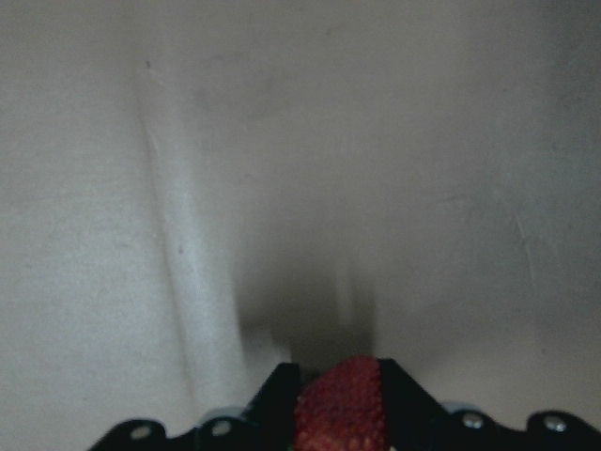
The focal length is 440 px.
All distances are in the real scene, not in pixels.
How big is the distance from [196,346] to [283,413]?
1.68 inches

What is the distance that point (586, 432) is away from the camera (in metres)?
0.103

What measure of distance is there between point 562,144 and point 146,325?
0.144 meters

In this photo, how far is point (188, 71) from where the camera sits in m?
0.128

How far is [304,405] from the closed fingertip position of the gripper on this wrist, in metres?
0.039

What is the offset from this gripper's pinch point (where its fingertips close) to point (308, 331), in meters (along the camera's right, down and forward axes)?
(-0.010, -0.023, -0.014)

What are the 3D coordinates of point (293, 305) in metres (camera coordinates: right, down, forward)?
(-0.003, 0.026, 0.144)

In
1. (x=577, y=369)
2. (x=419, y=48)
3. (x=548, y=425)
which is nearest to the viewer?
(x=548, y=425)

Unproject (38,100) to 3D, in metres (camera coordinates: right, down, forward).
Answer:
(-0.079, -0.038, 0.130)

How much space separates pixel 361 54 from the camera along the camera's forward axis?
0.416ft

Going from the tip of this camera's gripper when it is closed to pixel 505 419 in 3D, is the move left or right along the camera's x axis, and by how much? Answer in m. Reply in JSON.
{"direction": "right", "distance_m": 0.060}

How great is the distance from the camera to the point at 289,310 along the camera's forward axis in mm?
145

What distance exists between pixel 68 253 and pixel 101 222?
1.6 centimetres

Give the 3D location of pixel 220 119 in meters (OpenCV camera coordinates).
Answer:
(-0.025, -0.032, 0.131)

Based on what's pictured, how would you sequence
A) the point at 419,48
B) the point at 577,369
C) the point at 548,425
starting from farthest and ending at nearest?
1. the point at 577,369
2. the point at 419,48
3. the point at 548,425

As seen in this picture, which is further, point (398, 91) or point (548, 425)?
point (398, 91)

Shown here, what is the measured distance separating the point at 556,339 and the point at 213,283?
116 millimetres

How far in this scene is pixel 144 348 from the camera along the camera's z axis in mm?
148

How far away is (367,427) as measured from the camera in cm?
11.5

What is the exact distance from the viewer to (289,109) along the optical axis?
0.130 metres

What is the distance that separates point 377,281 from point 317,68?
2.71 inches

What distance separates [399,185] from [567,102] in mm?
55

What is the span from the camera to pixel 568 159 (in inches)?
5.24

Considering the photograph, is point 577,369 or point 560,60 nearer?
point 560,60

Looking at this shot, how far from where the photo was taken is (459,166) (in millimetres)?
134
